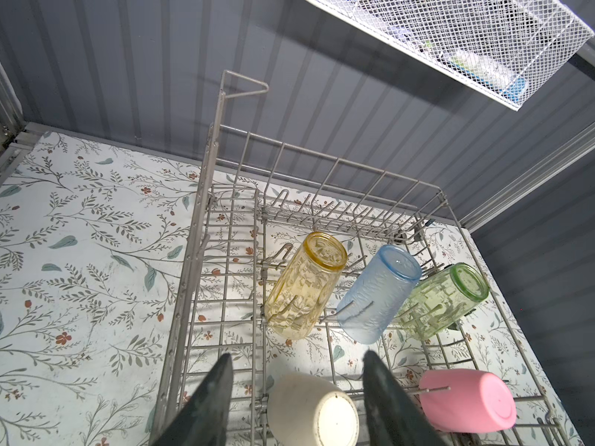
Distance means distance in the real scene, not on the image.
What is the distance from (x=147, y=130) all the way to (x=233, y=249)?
0.30 metres

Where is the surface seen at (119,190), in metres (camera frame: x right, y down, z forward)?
(-0.321, -0.055, 0.449)

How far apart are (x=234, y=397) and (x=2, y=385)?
25.4cm

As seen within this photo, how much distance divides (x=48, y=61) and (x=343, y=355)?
2.235ft

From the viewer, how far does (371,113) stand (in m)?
0.53

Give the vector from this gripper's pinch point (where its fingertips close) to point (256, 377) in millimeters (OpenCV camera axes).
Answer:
(-60, 163, 273)

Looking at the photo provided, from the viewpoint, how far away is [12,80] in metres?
0.43

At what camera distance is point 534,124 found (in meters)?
0.58

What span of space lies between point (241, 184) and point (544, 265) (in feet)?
2.64

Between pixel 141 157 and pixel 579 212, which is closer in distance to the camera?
pixel 141 157

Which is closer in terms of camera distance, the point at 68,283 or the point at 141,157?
the point at 68,283

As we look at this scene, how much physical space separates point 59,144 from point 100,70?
148 millimetres

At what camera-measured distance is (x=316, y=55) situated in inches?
17.21

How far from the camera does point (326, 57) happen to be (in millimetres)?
441

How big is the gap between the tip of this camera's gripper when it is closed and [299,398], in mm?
211

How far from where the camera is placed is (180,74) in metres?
0.45

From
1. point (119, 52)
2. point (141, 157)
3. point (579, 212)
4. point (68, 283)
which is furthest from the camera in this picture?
point (579, 212)

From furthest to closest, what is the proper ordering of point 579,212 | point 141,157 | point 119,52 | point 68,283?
point 579,212, point 141,157, point 119,52, point 68,283

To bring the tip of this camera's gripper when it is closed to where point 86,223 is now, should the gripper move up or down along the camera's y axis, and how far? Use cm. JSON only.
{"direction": "up", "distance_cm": 5.0}

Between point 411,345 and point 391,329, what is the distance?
62mm

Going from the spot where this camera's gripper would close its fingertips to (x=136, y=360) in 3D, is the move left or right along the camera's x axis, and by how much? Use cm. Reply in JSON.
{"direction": "left", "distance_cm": 21.1}

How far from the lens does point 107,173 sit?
0.46m

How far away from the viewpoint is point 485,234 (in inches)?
32.02

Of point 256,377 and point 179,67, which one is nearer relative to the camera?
point 256,377

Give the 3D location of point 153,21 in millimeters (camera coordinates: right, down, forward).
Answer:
(-223, -292, 385)

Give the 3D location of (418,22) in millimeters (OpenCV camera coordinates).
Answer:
(154, -239, 317)

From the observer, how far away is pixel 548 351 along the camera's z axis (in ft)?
2.05
